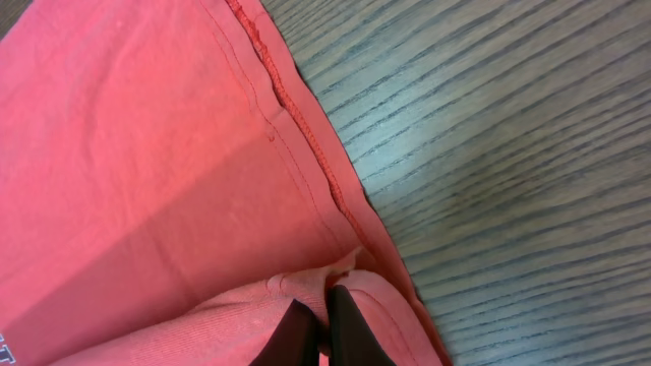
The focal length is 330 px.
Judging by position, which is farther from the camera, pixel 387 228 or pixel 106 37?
pixel 106 37

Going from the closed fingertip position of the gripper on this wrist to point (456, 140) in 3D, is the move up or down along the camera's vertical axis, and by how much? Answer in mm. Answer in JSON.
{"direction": "up", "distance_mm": 56}

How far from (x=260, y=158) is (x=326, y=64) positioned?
0.07 meters

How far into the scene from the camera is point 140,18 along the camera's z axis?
0.708 ft

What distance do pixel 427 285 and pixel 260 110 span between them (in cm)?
13.8

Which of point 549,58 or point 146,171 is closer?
point 549,58

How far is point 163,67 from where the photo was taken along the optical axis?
21.5cm

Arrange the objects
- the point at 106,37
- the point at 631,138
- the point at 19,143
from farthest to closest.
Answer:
the point at 19,143
the point at 106,37
the point at 631,138

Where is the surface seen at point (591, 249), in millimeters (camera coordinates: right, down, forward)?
(129, 33, 156)

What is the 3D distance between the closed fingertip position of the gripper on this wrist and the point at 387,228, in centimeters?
9.6

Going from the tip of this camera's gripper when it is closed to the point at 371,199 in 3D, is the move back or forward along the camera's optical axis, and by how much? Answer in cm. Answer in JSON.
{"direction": "forward", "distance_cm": 9.0}

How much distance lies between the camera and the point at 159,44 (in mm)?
214

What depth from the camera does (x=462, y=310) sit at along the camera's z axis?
176 mm

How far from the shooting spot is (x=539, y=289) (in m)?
0.16

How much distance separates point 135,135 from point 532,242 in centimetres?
24.9

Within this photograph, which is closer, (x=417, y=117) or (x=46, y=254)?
(x=417, y=117)

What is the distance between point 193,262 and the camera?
0.729ft

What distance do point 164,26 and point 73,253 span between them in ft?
0.61

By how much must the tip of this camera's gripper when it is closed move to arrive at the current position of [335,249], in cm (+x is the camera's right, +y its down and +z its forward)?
(0.8, 0.5, 9.8)

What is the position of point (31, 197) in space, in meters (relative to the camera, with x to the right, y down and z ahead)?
(-0.233, 0.013, 0.261)

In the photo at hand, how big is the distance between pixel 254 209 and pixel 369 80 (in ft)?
0.34

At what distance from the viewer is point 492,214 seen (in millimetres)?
167

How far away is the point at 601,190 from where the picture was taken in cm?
15.3

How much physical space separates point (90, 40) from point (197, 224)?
5.96 inches

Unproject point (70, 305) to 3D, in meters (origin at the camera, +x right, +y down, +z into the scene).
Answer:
(-0.201, 0.099, 0.260)

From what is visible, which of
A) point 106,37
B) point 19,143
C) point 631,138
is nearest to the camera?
point 631,138

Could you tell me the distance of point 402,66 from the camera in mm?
173
